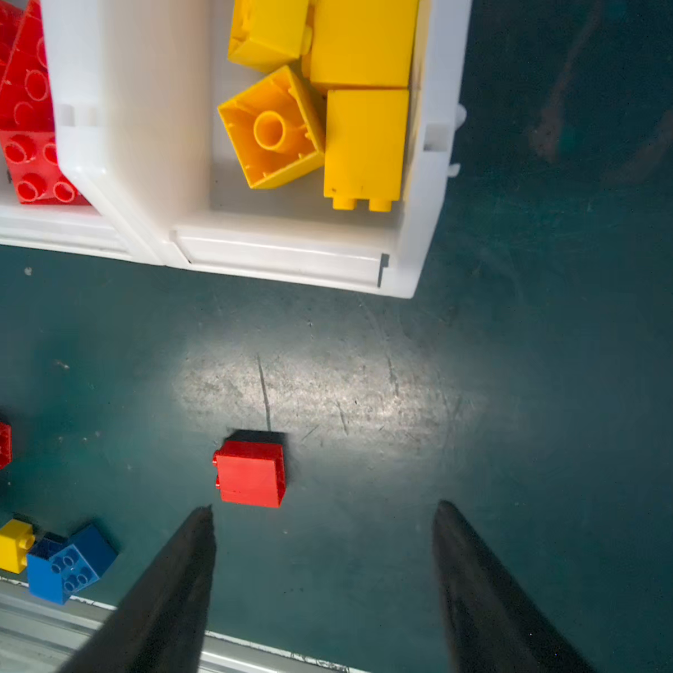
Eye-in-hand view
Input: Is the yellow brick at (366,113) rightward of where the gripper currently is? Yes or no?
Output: yes
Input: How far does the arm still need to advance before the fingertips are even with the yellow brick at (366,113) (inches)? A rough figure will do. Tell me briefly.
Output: The approach depth from the fingertips to the yellow brick at (366,113) is about 4 in.
